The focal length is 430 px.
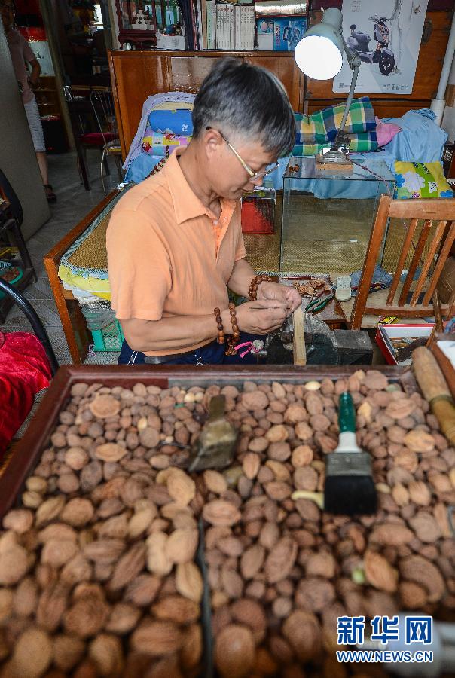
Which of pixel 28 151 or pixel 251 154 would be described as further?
pixel 28 151

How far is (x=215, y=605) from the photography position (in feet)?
1.88

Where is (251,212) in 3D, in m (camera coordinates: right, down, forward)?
(0.19, -0.99, 3.37)

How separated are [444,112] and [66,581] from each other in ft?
17.4

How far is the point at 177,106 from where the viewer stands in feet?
12.4

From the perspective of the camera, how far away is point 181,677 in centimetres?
51

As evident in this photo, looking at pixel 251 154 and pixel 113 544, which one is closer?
pixel 113 544

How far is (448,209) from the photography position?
175 cm

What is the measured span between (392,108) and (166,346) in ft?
14.7

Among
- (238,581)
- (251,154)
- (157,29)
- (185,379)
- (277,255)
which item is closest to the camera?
(238,581)

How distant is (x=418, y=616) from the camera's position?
560 mm

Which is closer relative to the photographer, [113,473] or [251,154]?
[113,473]

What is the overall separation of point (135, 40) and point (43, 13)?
3866 millimetres

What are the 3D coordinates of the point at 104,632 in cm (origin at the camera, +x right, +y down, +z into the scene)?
(-16, 37, 54)

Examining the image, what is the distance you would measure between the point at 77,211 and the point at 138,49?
6.23 feet

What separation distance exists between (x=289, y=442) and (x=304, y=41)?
2.50 meters

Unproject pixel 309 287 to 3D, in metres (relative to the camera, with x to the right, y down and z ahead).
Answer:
(0.46, -0.29, 2.39)

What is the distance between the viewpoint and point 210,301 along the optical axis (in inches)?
58.2

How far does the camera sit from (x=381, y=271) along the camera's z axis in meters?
2.45

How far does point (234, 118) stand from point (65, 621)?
1012 millimetres

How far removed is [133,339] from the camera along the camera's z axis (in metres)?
1.31

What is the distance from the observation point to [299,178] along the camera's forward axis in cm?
279

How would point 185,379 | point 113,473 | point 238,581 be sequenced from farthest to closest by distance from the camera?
point 185,379 > point 113,473 > point 238,581
